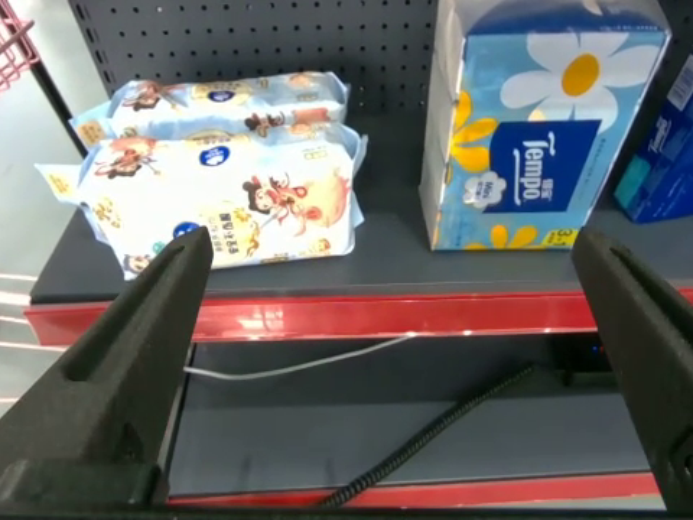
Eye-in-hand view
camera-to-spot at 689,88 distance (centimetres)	38
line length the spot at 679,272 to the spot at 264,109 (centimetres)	40
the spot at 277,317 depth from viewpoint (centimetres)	41
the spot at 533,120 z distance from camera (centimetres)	34
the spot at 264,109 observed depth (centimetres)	43
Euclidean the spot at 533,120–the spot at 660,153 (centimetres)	17
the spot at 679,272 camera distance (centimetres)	42
